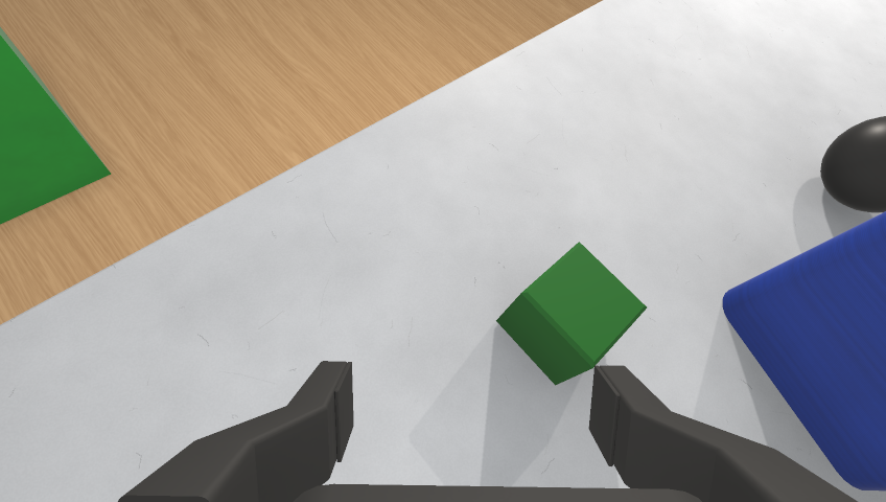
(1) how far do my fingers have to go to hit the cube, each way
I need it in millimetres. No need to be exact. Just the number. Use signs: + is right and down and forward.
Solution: (40, -16, 32)
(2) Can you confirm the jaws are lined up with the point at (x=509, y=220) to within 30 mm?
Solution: nope
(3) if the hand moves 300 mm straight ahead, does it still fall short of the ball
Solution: nope
